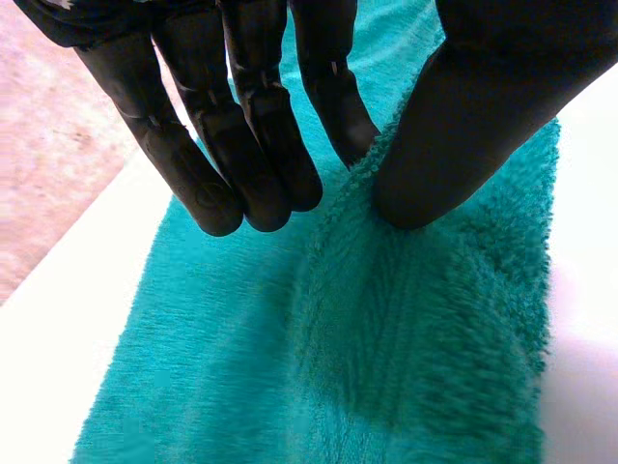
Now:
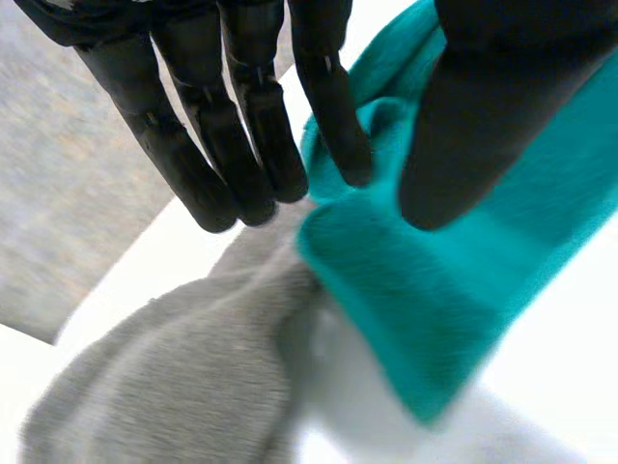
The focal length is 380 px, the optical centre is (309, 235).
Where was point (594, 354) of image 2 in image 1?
out of view
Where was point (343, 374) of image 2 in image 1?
out of view
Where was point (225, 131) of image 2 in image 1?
moved
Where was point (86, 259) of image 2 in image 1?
out of view
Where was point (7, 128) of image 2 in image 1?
out of view
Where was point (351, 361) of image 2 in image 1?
out of view
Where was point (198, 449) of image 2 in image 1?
out of view
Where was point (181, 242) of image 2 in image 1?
out of view
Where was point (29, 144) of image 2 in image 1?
out of view
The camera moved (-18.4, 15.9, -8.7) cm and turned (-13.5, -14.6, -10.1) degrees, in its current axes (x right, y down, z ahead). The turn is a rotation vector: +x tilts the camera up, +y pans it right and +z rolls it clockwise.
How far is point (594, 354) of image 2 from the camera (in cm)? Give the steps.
Same point in image 1: out of view, so can't triangulate
Estimated depth ≈ 13.6 cm
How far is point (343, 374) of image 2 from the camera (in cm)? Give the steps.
Same point in image 1: out of view, so can't triangulate
Estimated depth ≈ 19.5 cm
